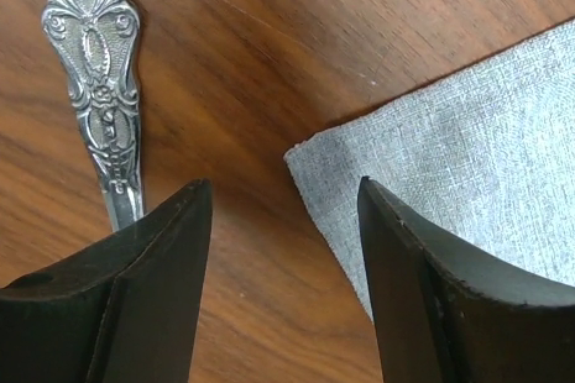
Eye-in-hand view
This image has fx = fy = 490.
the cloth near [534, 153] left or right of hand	Right
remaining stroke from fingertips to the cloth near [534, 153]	1.7 cm
